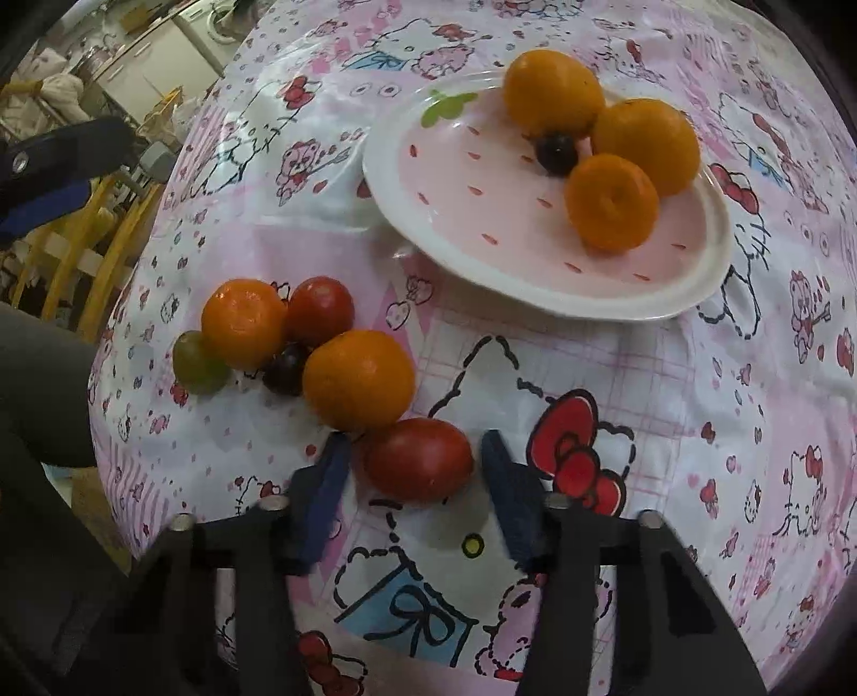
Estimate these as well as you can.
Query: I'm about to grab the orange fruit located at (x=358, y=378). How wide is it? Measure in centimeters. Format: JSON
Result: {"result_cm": 4.1}
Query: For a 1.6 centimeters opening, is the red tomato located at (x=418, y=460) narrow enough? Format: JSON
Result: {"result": false}
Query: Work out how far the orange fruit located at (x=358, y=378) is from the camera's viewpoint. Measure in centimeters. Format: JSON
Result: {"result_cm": 11.1}
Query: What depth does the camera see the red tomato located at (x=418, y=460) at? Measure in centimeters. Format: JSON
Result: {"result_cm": 10.8}
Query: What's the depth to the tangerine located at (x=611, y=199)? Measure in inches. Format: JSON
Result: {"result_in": 4.3}
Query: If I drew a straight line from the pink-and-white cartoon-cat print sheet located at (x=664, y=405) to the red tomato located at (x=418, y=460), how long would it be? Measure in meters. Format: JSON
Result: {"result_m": 0.099}
